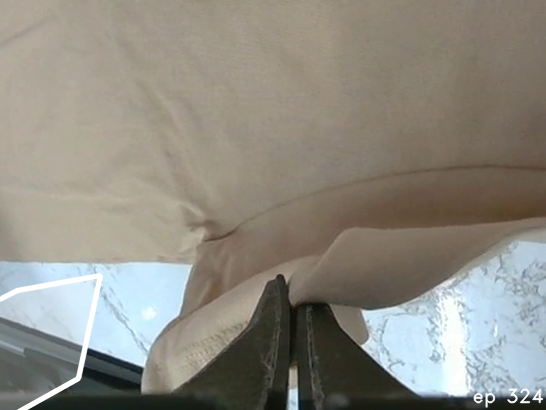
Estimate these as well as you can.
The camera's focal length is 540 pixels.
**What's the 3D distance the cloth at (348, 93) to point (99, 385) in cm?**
38.1 cm.

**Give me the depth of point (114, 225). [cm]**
33.2 cm.

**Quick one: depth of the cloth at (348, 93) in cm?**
20.0 cm.

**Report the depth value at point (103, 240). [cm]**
34.9 cm.

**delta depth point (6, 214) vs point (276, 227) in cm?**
15.8 cm.

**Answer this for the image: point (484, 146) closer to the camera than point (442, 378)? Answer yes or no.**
Yes.

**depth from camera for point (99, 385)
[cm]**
47.3 cm.

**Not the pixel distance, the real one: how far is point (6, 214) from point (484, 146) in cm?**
34.9 cm.

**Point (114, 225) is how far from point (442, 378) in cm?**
20.6 cm.

